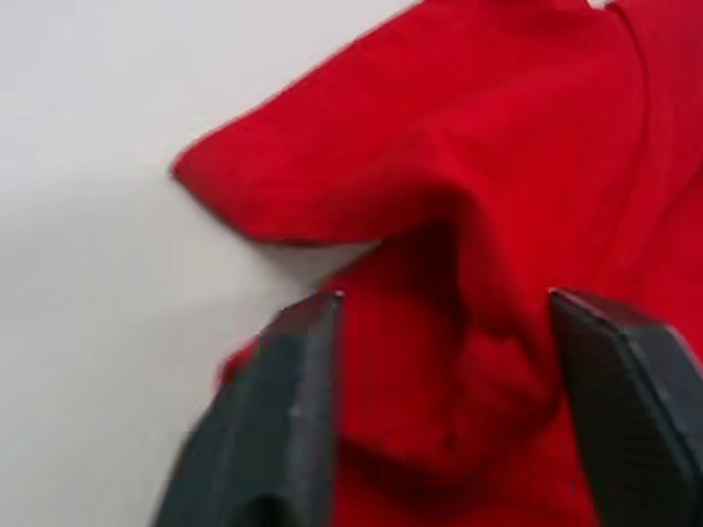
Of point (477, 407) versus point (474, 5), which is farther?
point (474, 5)

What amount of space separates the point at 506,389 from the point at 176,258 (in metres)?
0.079

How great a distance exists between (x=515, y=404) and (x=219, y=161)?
9.2cm

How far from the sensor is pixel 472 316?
9.2 cm

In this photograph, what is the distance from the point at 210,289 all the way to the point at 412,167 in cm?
5.1

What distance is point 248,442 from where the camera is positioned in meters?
0.063

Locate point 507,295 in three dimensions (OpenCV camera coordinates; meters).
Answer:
(0.023, 0.005, 0.088)

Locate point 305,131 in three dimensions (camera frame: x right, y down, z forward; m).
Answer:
(-0.011, -0.031, 0.141)

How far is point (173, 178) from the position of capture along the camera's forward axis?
0.472 ft

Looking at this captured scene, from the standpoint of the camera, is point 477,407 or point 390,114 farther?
point 390,114

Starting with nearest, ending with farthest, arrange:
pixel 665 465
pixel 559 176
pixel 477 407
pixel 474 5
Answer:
pixel 665 465 < pixel 477 407 < pixel 559 176 < pixel 474 5

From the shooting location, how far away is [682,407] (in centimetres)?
6.1

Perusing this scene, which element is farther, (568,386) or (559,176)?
(559,176)

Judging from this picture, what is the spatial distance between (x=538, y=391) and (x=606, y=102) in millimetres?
91

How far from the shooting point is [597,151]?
0.435 ft

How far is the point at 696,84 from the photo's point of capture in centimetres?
15.5

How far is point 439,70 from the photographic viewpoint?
0.511 ft

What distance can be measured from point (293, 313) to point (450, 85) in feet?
0.307

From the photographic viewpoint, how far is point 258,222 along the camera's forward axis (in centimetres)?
12.9

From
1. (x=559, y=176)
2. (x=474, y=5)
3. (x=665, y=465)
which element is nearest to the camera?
(x=665, y=465)

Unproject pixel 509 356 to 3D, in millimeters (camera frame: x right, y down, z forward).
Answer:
(23, 13, 85)

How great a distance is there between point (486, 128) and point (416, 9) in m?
0.069

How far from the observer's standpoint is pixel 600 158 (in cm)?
13.1
